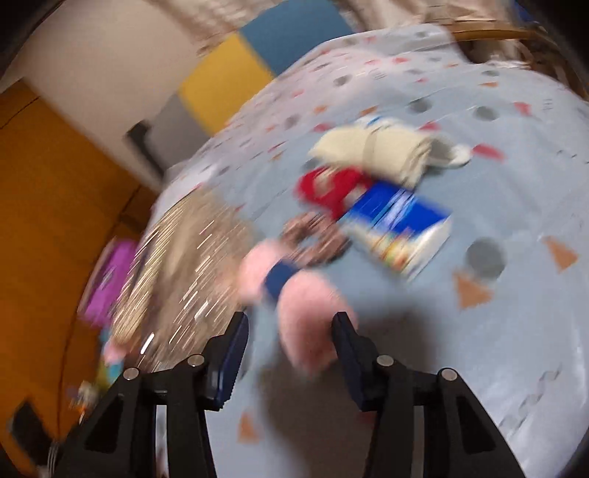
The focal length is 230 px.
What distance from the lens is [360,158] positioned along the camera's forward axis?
0.530 feet

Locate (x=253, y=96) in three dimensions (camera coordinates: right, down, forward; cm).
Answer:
(-14.4, -64.2, 73.1)

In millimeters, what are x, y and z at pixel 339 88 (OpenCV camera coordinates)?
(88, -297, 309)

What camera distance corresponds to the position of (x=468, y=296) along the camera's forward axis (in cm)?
10.6

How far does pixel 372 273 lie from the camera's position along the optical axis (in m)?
0.160

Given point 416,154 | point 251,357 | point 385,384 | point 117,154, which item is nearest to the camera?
point 385,384

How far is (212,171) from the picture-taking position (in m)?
0.571

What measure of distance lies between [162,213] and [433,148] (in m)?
0.718

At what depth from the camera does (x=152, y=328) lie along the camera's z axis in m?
0.128

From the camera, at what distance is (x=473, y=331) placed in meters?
0.094

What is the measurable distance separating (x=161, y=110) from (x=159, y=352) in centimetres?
118.6

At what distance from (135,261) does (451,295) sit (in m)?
0.280

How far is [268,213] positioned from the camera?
288 mm

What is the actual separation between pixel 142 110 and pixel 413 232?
1573 millimetres

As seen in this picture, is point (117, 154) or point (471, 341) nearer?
point (471, 341)

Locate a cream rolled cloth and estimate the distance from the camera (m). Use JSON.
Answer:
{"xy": [376, 151], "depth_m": 0.148}

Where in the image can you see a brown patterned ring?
(313, 235)

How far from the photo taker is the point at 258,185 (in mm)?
347

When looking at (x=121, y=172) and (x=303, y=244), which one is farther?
(x=121, y=172)
